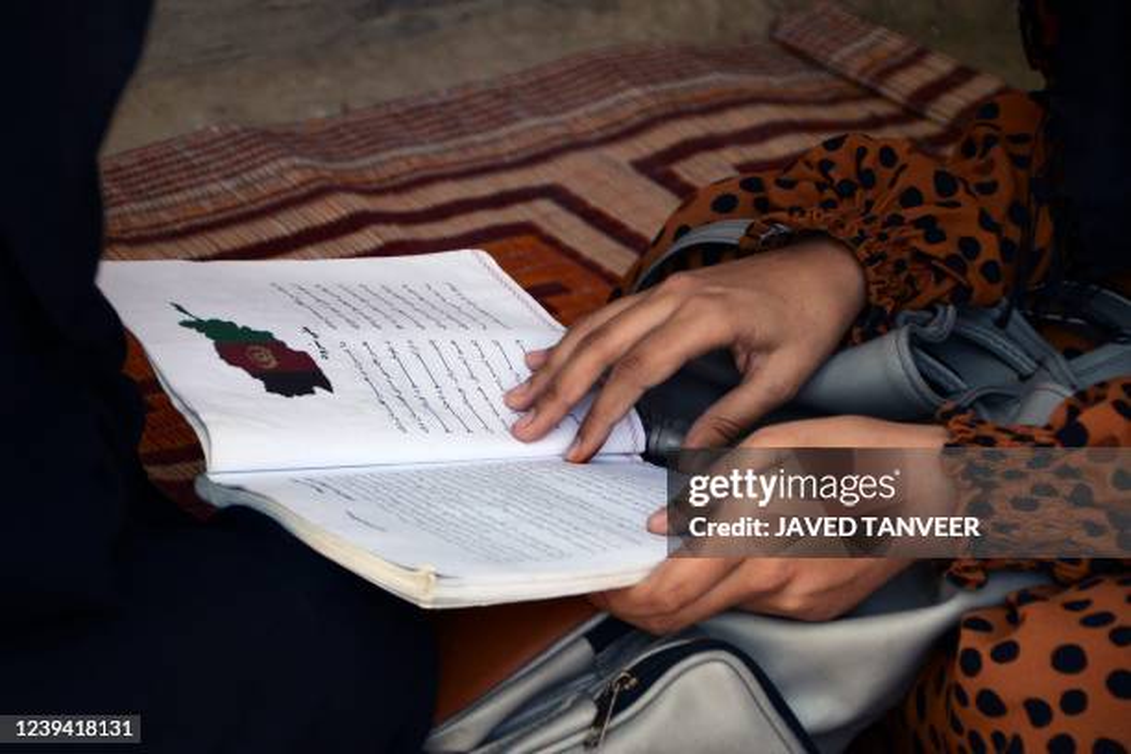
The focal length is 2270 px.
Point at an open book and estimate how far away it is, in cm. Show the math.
Position in the image: (392, 424)
Edges: (104, 268), (653, 562)
Size in pixels = sqrt((653 - 104)^2 + (562 - 268)^2) = 623 px
Physical size ≈ 32.0 cm
Depth = focal length * physical size / size in pixels = 2270 * 32.0 / 623 = 116.6 cm
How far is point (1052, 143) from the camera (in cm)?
139.0
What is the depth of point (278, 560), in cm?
110.8
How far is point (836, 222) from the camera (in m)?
1.368
